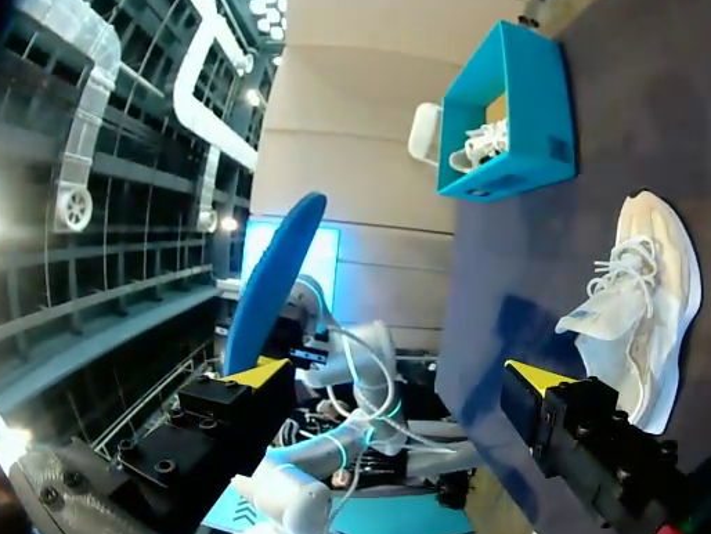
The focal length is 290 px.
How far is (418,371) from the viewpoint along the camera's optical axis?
6.639ft

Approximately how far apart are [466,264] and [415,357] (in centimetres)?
143.8

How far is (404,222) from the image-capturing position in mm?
2068

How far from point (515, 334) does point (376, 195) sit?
1.654 metres

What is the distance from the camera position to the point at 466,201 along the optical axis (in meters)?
0.847

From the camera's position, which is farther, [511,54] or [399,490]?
[399,490]

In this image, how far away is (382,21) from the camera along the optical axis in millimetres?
1604

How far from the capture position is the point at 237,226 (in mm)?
6184

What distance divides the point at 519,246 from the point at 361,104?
6.098 feet

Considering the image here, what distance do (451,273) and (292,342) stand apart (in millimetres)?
749

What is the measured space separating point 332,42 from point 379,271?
1909mm

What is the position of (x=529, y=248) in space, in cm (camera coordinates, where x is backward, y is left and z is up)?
(-50.5, -34.3, 3.6)

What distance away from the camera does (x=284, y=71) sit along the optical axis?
1889 mm

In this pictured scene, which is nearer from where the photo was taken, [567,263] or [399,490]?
[567,263]

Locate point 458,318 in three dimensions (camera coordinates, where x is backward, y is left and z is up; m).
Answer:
(-0.854, -0.316, -0.163)

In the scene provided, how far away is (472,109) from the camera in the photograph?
70.0 centimetres

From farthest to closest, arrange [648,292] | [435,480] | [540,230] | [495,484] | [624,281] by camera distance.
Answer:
[435,480] → [495,484] → [540,230] → [624,281] → [648,292]

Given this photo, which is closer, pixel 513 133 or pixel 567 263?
pixel 513 133

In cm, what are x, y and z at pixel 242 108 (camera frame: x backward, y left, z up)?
(-522.1, 251.8, 329.2)

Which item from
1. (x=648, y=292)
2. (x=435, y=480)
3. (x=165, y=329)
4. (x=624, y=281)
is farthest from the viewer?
(x=165, y=329)

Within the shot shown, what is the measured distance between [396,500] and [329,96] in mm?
3454

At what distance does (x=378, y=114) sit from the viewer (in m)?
1.958

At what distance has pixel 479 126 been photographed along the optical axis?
0.704 metres
